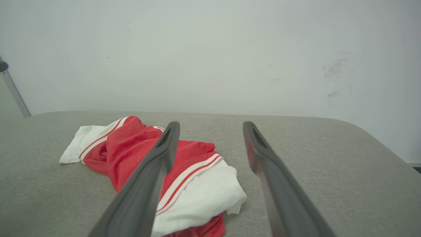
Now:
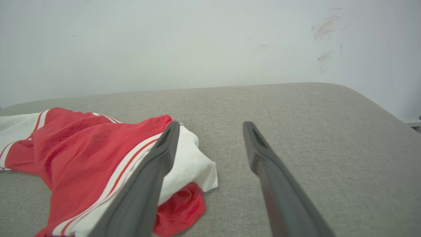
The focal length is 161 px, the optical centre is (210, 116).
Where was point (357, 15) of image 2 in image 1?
[365, 59]
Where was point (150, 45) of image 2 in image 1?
[175, 72]
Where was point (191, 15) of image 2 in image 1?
[214, 50]
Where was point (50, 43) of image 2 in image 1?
[88, 62]
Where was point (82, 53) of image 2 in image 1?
[114, 73]
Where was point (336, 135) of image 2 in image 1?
[342, 171]
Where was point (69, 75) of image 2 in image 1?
[99, 91]
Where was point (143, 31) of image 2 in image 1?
[171, 60]
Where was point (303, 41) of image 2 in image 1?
[314, 79]
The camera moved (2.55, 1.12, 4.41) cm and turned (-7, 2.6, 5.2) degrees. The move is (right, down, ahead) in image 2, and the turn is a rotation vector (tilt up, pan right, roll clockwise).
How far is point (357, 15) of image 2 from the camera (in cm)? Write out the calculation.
In image 1: (365, 59)
Lens distortion: too large to triangulate
Depth ≈ 46.5 cm
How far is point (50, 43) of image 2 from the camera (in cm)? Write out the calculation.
In image 1: (88, 62)
Lens distortion: too large to triangulate
Depth ≈ 55.0 cm
